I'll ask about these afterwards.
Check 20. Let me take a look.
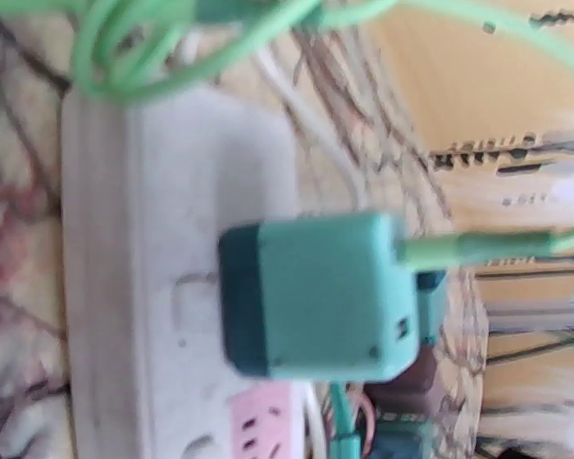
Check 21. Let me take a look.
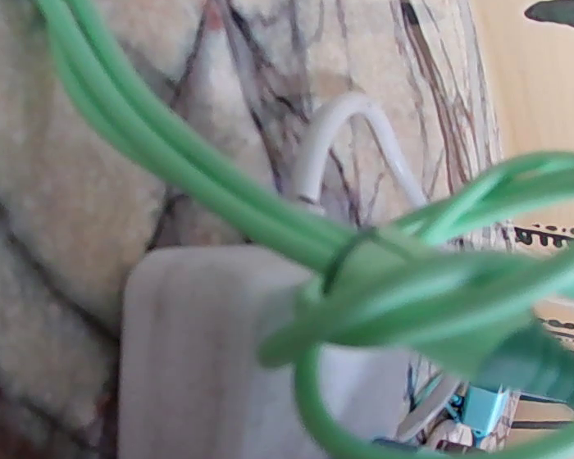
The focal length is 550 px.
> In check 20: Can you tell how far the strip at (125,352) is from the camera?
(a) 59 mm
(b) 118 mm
(b)
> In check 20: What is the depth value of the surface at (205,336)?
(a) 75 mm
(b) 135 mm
(b)
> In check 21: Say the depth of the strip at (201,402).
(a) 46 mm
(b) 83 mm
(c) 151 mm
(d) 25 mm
(b)
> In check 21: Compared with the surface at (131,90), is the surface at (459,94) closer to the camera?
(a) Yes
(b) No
(b)
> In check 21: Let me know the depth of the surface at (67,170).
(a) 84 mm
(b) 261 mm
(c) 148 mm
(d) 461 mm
(a)
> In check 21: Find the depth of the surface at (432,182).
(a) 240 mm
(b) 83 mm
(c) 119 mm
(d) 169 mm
(a)
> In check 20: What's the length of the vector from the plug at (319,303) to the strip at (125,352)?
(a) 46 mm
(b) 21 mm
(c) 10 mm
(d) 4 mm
(a)
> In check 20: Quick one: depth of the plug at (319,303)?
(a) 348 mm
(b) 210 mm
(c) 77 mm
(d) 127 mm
(d)
